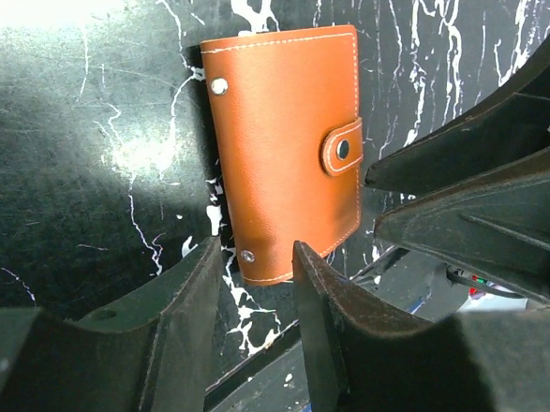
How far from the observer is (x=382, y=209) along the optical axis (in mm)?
254

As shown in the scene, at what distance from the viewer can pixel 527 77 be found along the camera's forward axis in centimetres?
18.0

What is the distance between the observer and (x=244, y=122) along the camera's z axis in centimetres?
13.8

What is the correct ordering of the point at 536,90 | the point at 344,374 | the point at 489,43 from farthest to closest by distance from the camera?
the point at 489,43 → the point at 536,90 → the point at 344,374

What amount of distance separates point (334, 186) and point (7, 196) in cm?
13.0

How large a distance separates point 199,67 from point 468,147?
0.14m

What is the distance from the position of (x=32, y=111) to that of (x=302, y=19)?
119mm

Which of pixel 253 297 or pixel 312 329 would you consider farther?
pixel 253 297

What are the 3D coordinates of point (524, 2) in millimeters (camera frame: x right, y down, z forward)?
(219, -179, 327)

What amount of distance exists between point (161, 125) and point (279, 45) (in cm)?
5.3

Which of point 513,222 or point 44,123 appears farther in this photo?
point 513,222

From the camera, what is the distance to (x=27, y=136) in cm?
10.7

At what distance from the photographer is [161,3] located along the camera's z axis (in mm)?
123

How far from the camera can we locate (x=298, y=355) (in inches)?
9.38

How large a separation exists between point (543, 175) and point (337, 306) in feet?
0.35

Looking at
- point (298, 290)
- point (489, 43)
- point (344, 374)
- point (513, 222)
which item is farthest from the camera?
point (489, 43)

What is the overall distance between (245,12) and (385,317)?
0.13 m

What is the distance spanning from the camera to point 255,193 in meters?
0.15

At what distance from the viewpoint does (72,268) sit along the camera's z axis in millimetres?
126

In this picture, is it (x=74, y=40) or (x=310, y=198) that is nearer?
(x=74, y=40)

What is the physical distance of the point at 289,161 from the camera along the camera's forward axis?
153 mm

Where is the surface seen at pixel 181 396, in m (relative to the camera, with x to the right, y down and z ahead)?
(-0.019, 0.039, 0.075)

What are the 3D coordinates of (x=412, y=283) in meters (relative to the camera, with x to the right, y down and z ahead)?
(0.120, 0.067, 0.325)
